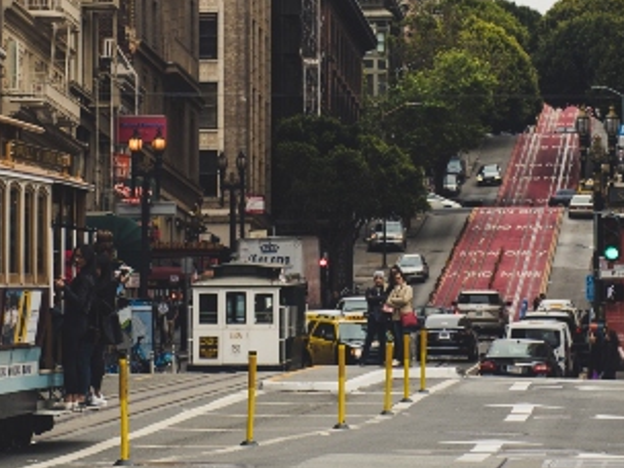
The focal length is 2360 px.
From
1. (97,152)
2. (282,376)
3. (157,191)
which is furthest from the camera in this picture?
(97,152)

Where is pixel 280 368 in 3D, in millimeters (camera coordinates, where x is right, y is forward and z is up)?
(-672, 49973, -2840)

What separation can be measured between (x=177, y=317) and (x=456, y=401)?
34205mm

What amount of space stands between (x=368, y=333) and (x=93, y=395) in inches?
850

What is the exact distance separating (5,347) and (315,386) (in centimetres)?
1423

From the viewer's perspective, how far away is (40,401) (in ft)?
72.7

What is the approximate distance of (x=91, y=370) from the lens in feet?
87.9

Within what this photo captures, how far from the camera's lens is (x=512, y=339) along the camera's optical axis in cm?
5296

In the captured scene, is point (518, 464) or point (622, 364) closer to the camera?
point (518, 464)

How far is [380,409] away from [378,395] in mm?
3409

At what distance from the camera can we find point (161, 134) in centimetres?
5643

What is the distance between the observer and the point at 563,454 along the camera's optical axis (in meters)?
21.2

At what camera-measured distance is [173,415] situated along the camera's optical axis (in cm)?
2738

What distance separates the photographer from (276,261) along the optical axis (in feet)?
226

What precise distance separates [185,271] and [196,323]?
18013 millimetres

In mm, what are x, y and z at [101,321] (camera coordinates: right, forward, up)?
(-2209, 24820, -916)

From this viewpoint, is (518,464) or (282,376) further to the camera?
(282,376)

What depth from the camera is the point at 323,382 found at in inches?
1403

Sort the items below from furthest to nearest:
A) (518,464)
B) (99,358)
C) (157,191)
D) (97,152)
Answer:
(97,152) > (157,191) > (99,358) > (518,464)

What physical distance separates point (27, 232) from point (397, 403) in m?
10.5

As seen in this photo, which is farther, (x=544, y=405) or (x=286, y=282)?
(x=286, y=282)

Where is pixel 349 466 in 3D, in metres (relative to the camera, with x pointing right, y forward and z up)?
(0.31, 19.35, -1.90)

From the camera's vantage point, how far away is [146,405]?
2981cm
